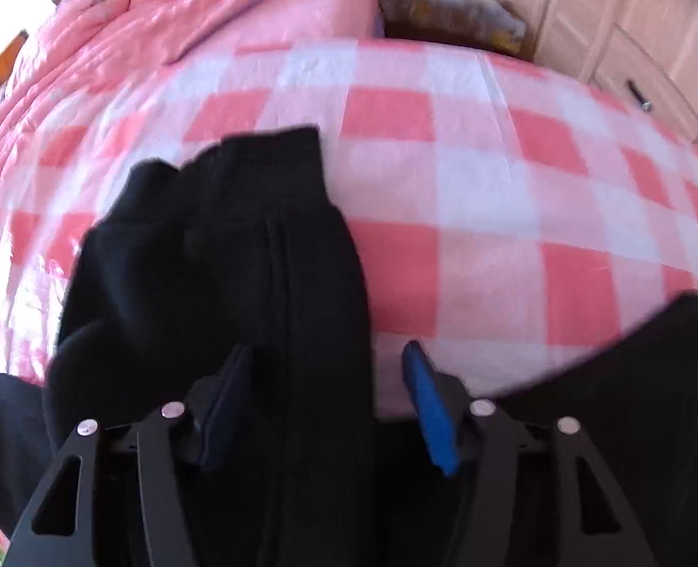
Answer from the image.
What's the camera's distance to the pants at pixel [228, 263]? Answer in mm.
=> 134 millimeters
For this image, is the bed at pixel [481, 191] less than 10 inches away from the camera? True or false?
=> true
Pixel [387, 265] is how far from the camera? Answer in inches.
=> 5.3 inches
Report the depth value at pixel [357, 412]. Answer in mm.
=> 108 millimeters
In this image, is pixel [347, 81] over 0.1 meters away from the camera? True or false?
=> true
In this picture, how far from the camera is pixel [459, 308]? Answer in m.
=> 0.127 meters
